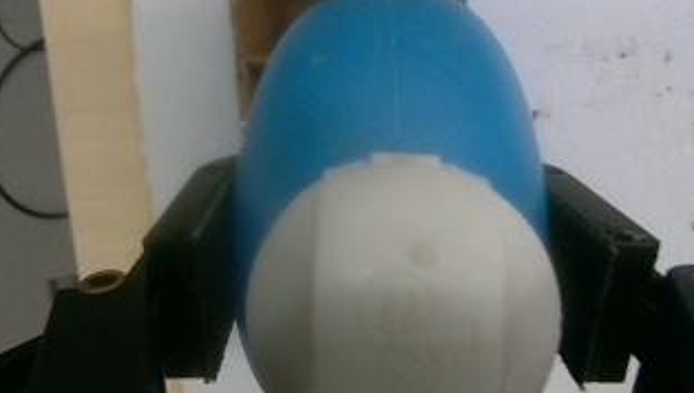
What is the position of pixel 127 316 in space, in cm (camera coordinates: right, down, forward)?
(-2.9, 1.6, 6.3)

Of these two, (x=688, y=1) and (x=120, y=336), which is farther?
(x=688, y=1)

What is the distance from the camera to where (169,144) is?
38.1cm

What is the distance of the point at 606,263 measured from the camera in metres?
0.074

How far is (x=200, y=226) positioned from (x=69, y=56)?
15.77 inches

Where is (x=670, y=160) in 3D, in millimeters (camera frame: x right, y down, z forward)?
(240, -27, 361)

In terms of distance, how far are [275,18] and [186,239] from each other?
0.266 meters

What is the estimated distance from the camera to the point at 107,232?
1.333 ft

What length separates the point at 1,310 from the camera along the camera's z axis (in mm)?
1159

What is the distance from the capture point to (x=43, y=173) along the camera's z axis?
1111 millimetres

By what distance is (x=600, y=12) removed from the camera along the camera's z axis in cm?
35.2

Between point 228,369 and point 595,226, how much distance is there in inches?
14.47

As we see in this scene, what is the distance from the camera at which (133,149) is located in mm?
395

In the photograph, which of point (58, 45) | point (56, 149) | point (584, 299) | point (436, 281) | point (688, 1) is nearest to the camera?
point (436, 281)

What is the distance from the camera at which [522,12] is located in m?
0.354

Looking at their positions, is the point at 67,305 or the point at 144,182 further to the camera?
the point at 144,182

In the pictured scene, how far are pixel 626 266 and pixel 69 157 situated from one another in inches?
17.09

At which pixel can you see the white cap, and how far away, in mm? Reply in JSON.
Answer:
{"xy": [403, 296], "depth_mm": 55}
